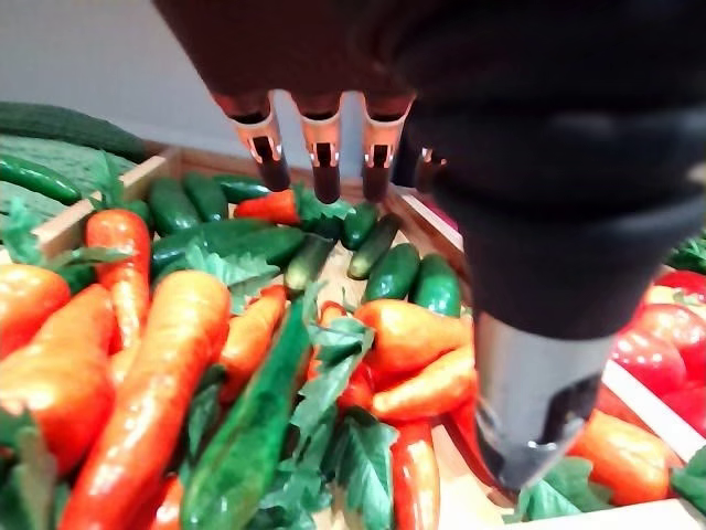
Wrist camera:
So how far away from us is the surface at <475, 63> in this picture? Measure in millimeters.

around 49 mm

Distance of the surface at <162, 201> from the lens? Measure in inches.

around 15.9 in

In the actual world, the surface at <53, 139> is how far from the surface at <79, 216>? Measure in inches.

around 9.3 in

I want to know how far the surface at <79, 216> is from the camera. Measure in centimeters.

around 31.1 cm

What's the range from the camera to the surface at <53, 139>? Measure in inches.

around 17.5 in

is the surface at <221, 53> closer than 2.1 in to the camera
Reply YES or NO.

NO

